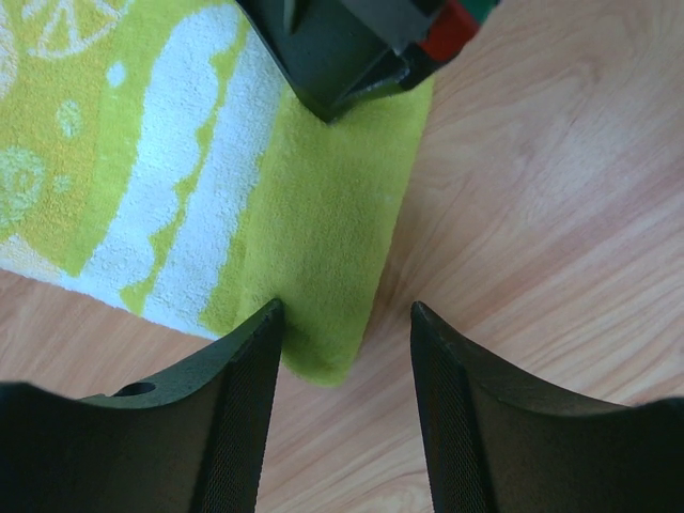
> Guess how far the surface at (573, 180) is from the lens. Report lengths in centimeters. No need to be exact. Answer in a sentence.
The distance between the lens and the surface at (573, 180) is 13 centimetres.
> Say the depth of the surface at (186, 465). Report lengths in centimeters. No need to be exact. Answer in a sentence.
The surface at (186, 465) has a depth from the camera of 6 centimetres.
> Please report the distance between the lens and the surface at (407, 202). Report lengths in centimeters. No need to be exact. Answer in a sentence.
Looking through the camera, the surface at (407, 202) is about 14 centimetres away.
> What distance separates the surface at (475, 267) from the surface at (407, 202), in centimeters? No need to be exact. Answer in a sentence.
The estimated distance from the surface at (407, 202) to the surface at (475, 267) is 3 centimetres.
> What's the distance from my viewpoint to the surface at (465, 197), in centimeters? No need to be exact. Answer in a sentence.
In camera coordinates, the surface at (465, 197) has a depth of 14 centimetres.
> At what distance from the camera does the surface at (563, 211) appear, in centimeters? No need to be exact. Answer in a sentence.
Along the camera's viewing axis, the surface at (563, 211) is 13 centimetres out.
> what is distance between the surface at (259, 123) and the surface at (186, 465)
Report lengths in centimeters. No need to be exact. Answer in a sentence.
Measured in 3D, the distance from the surface at (259, 123) to the surface at (186, 465) is 11 centimetres.
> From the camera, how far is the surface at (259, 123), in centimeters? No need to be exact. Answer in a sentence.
The scene depth at the surface at (259, 123) is 14 centimetres.
